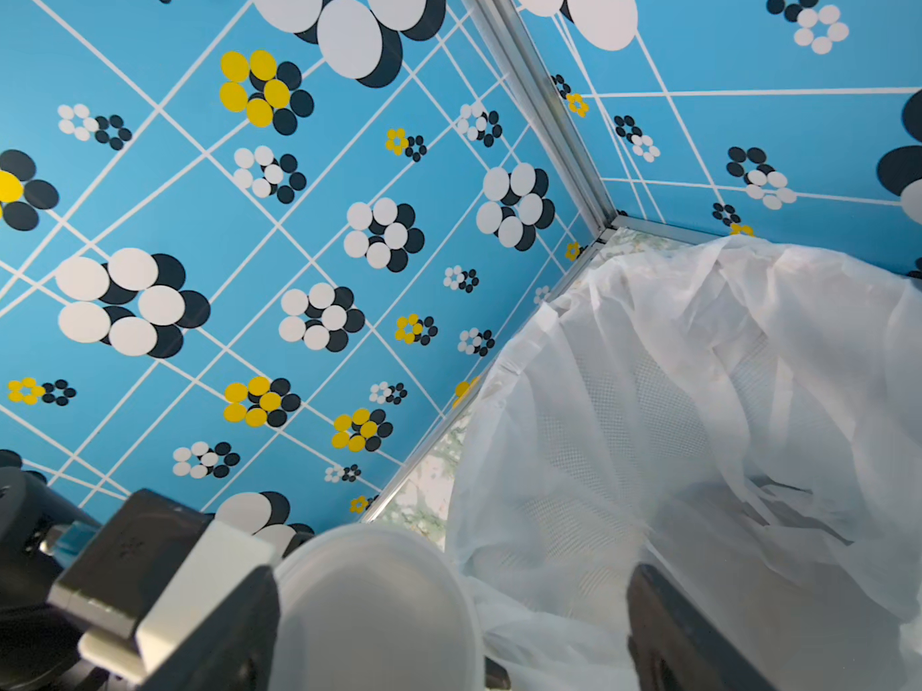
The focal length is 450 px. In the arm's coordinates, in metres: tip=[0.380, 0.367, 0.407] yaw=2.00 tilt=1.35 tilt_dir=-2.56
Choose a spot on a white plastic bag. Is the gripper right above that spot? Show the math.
White plastic bag: pixel (744, 417)
Where the gripper would land: (457, 598)
Error right in the image ≈ 0.089 m
Error up in the image ≈ 0.170 m
Image right, in the arm's axes = (cos(yaw), sin(yaw)) = (cos(2.00), sin(2.00)) = (-0.416, 0.909)
Image up, in the arm's axes = (-sin(yaw), cos(yaw)) = (-0.909, -0.416)
Move = error right * image right + error up * image up = 0.089 * (-0.416, 0.909) + 0.170 * (-0.909, -0.416) = (-0.192, 0.010) m
Goal = tip + move = (0.380, 0.367) + (-0.192, 0.010) = (0.188, 0.377) m
Distance to move = sqrt((-0.192)^2 + 0.010^2) = 0.192 m
Lined up (within 0.02 m)? 0.192 >= 0.02, so no
